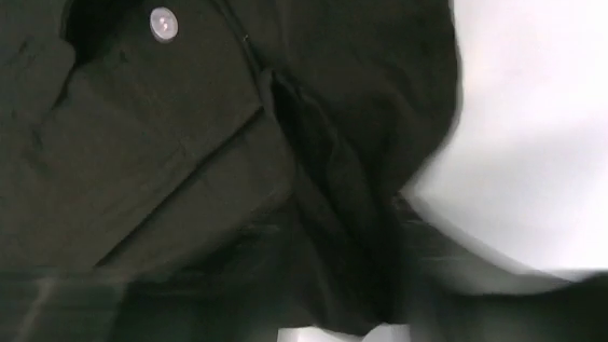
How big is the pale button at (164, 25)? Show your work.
True span ≈ 1.4 cm
Edge pixels: (164, 7), (164, 42)
Span in pixels = 42 − 7 = 35 px
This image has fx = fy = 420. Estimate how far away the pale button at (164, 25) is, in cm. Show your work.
Distance from the camera = focal length × true span / span in pixels = 420 × 1.4 / 35 = 16.8 cm
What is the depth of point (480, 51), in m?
0.12
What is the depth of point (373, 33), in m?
0.13
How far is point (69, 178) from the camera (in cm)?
20.3
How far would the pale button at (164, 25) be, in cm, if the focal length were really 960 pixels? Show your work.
Distance from the camera = focal length × true span / span in pixels = 960 × 1.4 / 35 = 38.4 cm
